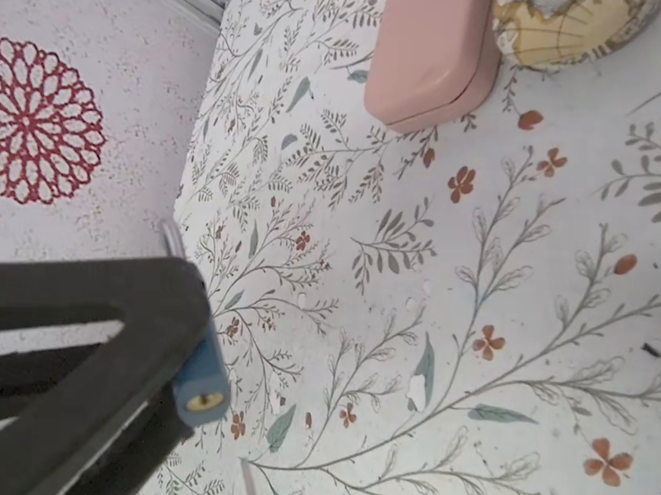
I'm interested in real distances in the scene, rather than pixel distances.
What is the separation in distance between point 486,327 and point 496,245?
0.035 m

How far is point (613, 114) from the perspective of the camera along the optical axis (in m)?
0.226

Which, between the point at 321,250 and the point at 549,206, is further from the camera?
the point at 321,250

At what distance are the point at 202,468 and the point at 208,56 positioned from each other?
0.546 meters

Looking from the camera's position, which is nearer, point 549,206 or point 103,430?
point 103,430

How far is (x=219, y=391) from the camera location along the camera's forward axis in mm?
103

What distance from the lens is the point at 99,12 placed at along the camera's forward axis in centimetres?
65.0

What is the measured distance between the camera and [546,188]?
0.237 m

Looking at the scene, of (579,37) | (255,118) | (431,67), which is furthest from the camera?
(255,118)

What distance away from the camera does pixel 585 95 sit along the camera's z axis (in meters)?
0.240

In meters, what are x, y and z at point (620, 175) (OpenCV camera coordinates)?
(0.107, -0.024, 0.215)

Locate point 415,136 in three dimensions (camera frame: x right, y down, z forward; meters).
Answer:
(0.046, -0.057, 0.314)

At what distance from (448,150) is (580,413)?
14.3cm

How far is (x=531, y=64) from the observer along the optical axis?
0.788 ft

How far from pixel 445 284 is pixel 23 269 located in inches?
7.93

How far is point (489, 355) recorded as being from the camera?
0.750ft

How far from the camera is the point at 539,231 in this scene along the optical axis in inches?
9.15

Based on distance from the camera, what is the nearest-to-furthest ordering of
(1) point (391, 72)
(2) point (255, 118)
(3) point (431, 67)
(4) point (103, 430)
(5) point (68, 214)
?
(4) point (103, 430), (3) point (431, 67), (1) point (391, 72), (2) point (255, 118), (5) point (68, 214)

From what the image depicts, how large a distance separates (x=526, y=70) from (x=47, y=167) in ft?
1.702

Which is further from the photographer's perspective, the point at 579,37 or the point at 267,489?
the point at 267,489

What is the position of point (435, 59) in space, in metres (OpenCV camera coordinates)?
(0.049, -0.083, 0.272)

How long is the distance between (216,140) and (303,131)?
170 millimetres

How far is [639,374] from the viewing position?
7.26 inches
